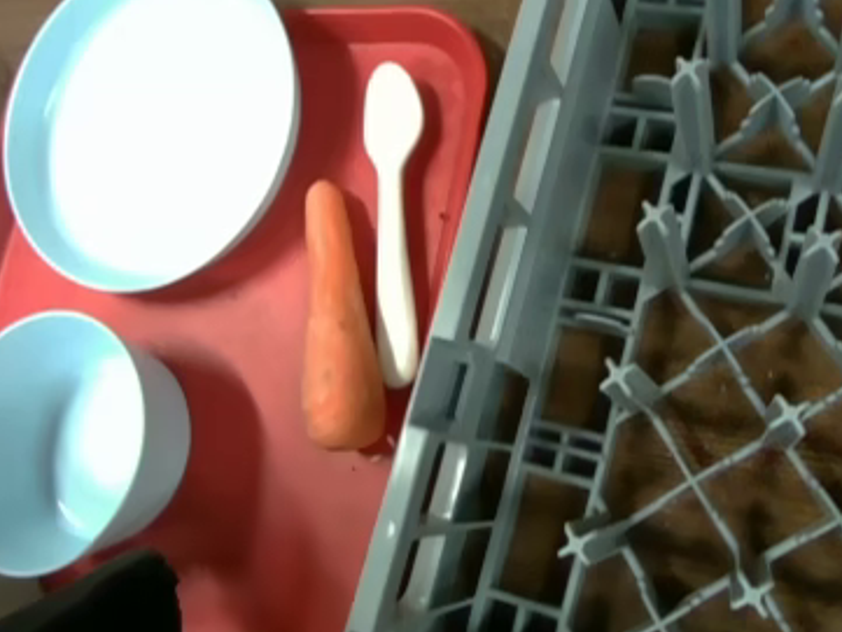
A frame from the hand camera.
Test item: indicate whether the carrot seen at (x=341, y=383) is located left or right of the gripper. left
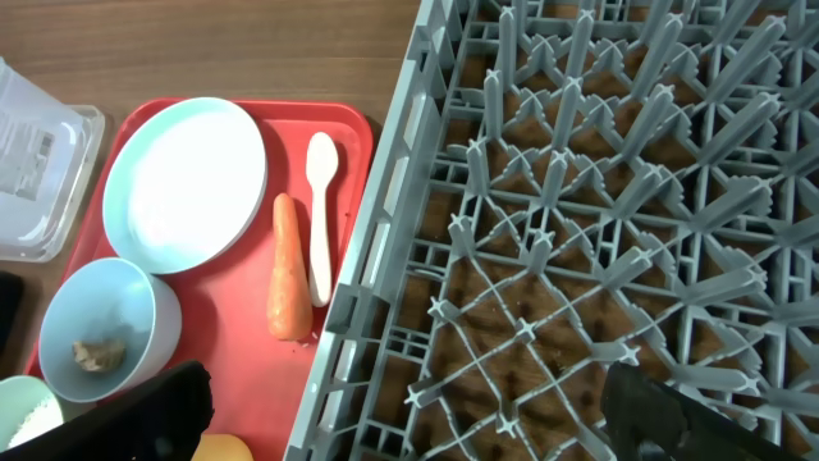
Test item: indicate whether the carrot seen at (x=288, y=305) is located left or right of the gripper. left
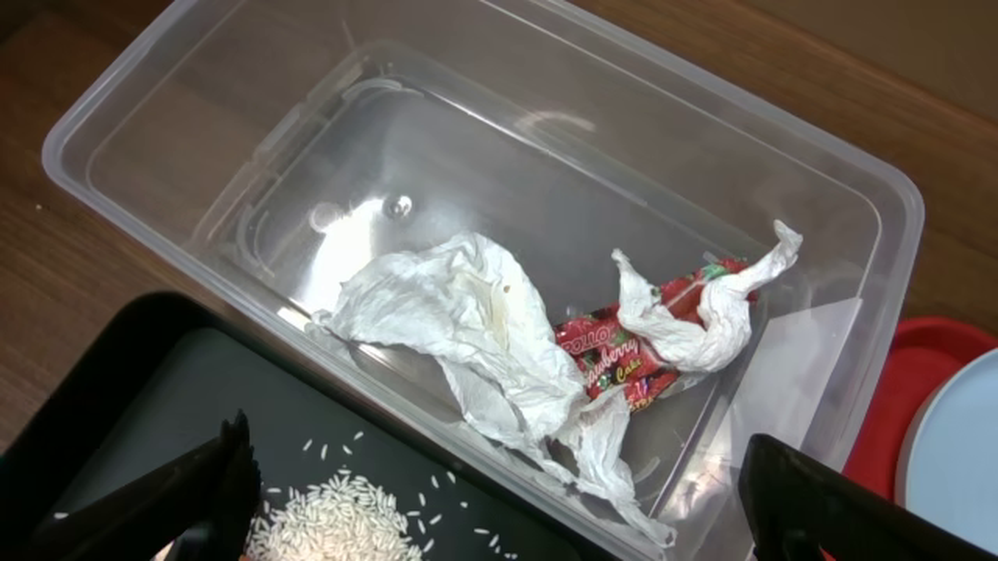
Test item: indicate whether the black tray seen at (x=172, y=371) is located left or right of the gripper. left
